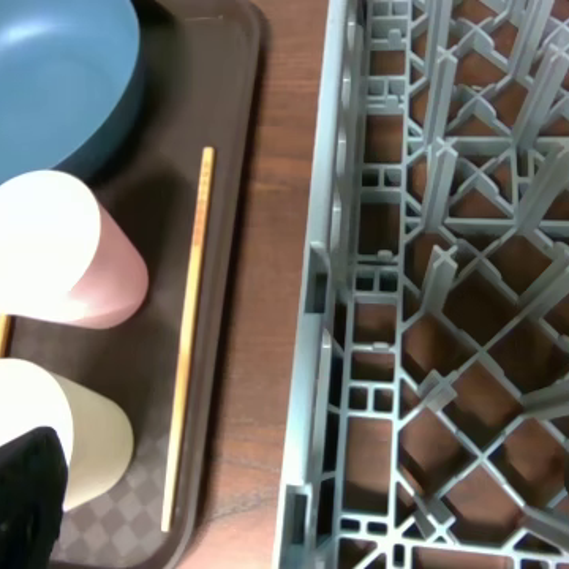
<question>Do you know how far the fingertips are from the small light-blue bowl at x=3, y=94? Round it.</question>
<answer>0.42 metres</answer>
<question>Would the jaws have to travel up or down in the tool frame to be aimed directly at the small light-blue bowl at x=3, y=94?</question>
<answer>up</answer>
